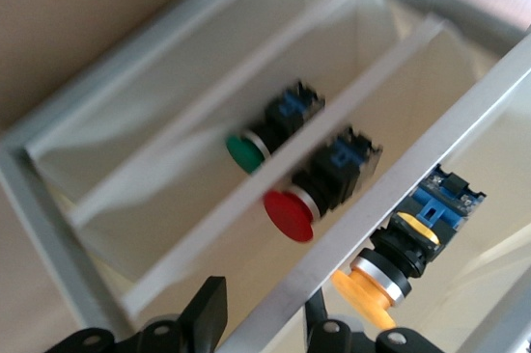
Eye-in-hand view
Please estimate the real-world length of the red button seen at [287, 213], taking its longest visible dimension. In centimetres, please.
3.7
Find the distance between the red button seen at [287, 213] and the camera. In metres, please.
0.221
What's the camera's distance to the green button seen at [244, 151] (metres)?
0.276
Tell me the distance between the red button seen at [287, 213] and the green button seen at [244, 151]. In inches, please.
2.9
